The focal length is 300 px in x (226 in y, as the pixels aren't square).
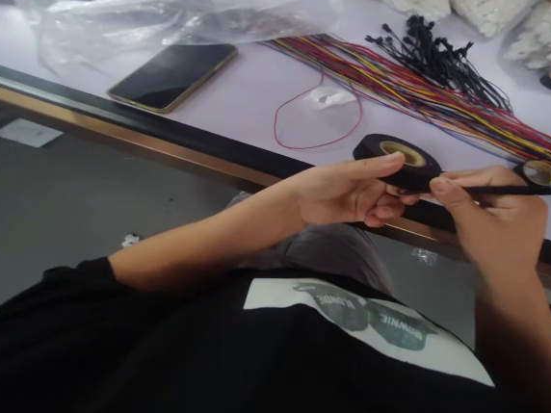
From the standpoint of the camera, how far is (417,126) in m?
0.334

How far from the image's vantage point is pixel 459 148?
0.323m

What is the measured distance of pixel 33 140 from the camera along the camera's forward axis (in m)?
1.166

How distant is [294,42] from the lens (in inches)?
15.20

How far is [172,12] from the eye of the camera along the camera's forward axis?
364 millimetres

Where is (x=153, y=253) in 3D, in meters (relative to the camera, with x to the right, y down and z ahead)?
(-0.092, 0.045, 0.273)

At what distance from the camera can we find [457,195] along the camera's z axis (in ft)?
0.637

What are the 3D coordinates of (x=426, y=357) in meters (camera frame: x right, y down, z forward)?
(0.097, 0.122, 0.206)

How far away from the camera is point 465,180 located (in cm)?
19.3

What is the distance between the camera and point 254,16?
1.196ft

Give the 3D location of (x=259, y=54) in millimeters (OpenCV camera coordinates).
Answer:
(-25, -275, 383)

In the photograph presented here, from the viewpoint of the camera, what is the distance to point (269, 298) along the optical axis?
212mm
